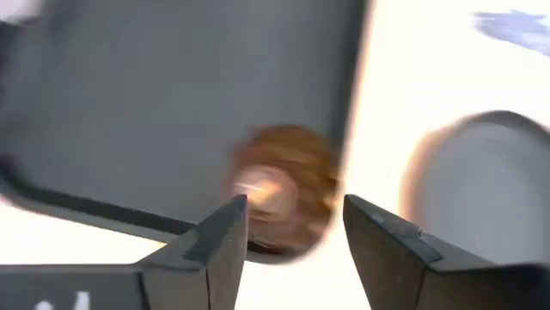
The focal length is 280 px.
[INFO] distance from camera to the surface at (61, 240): 26.3 cm
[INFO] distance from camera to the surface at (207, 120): 30.7 cm
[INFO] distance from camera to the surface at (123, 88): 29.2 cm
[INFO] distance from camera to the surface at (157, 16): 31.1 cm
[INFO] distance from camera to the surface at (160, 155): 28.6 cm
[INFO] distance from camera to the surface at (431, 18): 41.0 cm
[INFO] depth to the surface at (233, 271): 8.0 cm
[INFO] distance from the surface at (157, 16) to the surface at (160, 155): 15.9 cm
